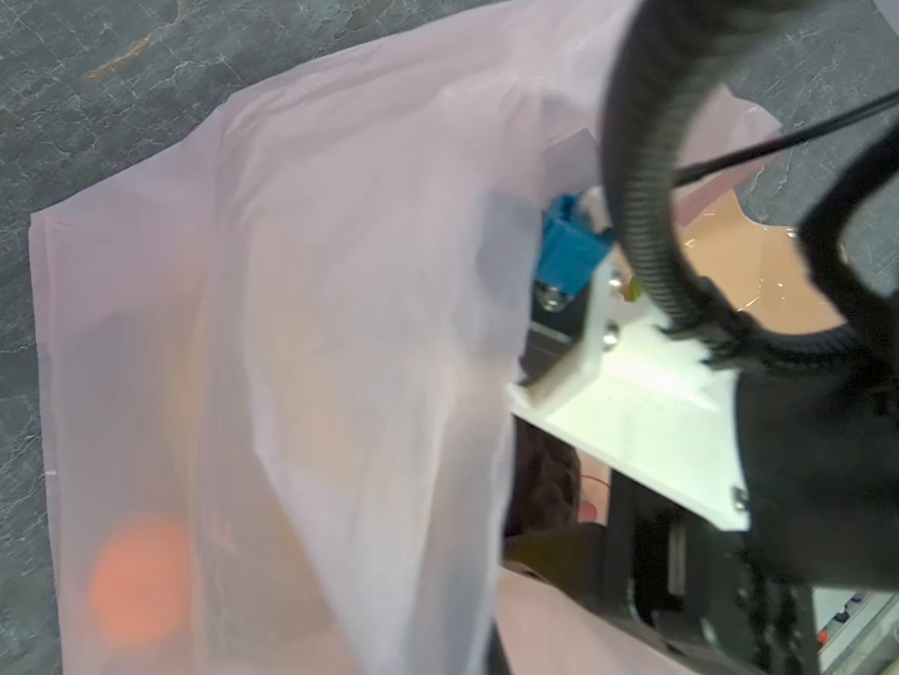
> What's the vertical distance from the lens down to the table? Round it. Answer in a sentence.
It's 34 cm up.
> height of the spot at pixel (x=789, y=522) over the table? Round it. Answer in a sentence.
Its height is 22 cm.
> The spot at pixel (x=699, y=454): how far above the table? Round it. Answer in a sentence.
It's 22 cm up.
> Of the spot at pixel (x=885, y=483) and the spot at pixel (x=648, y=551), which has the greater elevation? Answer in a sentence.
The spot at pixel (x=885, y=483) is higher.
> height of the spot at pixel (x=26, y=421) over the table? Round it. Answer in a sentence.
Its height is 0 cm.
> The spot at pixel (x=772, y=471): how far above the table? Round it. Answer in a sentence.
Its height is 22 cm.
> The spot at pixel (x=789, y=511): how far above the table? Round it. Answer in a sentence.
Its height is 22 cm.
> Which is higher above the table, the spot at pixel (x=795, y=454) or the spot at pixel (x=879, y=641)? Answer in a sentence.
The spot at pixel (x=795, y=454) is higher.
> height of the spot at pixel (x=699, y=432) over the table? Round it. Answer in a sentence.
It's 22 cm up.
